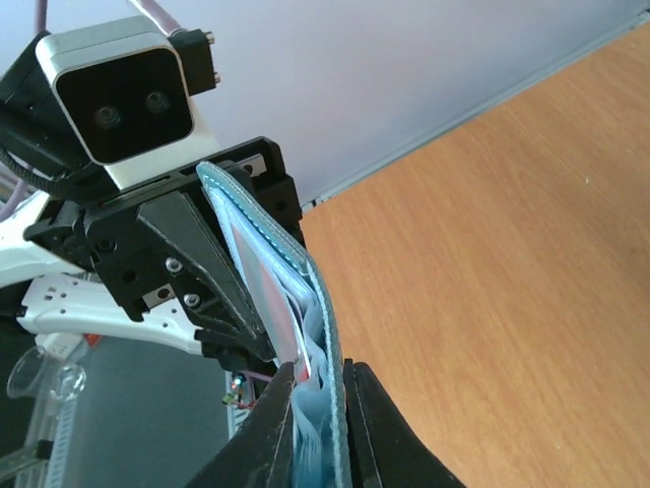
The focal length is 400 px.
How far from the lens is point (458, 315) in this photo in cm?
48.5

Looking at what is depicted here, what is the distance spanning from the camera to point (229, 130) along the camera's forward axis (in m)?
0.643

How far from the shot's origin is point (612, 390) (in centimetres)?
37.6

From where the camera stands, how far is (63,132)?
20.7cm

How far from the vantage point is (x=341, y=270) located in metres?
0.605

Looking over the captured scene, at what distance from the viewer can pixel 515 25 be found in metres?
0.610

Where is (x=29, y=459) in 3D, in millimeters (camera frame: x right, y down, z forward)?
(-502, 374, 680)

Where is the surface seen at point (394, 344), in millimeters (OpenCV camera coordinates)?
(92, 130, 504)

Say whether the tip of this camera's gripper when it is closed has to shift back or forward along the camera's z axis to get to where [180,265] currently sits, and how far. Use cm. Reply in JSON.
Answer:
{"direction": "forward", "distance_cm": 8.0}

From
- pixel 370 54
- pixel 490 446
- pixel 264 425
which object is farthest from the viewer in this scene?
pixel 370 54

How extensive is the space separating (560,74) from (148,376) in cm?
82.0

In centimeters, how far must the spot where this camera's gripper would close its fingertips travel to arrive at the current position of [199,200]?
10.9

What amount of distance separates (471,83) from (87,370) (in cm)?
87.6

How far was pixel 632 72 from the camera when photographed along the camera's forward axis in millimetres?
545

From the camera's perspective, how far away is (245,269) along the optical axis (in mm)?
133

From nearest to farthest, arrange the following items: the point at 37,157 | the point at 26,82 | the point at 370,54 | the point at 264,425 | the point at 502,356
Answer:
the point at 264,425, the point at 26,82, the point at 37,157, the point at 502,356, the point at 370,54

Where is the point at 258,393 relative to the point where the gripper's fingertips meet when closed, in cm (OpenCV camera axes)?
(-8.7, 17.3, 44.5)

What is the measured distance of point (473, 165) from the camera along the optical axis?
59.2cm

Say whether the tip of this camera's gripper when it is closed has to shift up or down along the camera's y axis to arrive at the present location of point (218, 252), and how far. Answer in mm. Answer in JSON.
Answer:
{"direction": "up", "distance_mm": 29}

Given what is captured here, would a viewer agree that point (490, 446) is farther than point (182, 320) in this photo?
No

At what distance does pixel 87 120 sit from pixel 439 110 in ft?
2.148

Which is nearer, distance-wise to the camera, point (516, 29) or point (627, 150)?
point (627, 150)

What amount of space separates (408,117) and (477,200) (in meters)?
0.220

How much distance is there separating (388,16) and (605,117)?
1.068ft

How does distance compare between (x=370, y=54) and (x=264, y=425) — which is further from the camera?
(x=370, y=54)

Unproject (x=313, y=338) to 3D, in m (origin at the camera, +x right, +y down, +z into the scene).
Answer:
(-0.002, 0.022, 0.092)

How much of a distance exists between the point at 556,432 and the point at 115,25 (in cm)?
46.3
